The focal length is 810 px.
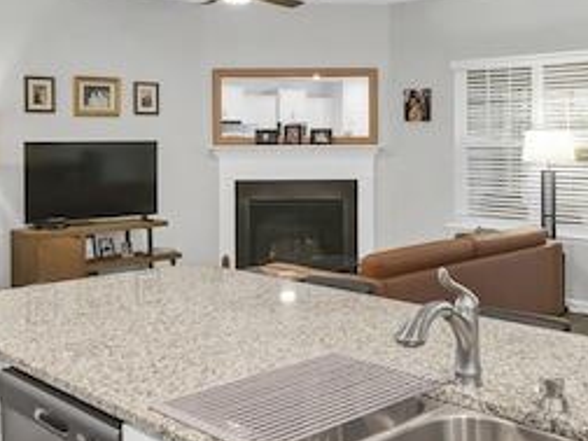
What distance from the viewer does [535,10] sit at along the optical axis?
6.47 metres

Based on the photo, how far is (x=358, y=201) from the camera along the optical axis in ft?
25.1

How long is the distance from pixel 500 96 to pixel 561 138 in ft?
3.10

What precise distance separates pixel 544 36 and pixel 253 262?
11.1ft

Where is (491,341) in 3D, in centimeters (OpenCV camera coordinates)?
(50, 30, 202)

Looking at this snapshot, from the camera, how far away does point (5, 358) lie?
200 centimetres

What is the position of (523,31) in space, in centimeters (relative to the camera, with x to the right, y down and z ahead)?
(193, -158, 658)

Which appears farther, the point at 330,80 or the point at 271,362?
the point at 330,80

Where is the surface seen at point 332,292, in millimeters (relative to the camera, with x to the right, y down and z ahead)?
(133, 239, 2712)

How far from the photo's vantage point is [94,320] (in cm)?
234

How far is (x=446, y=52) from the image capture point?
23.5ft

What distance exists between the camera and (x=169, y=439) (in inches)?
58.1

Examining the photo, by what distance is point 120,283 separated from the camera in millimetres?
2923

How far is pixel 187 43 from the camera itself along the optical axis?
7.45 metres

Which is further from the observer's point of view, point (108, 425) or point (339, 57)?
point (339, 57)

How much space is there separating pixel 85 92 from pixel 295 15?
2.04 meters

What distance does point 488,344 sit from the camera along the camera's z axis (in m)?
1.99

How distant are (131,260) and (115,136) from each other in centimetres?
112

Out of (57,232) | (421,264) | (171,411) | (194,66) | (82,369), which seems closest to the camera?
(171,411)

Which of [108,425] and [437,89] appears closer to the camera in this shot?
[108,425]

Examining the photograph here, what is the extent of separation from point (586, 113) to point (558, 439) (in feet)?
17.6

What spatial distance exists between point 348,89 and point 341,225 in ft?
4.27

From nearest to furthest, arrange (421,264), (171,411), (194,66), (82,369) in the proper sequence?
(171,411), (82,369), (421,264), (194,66)
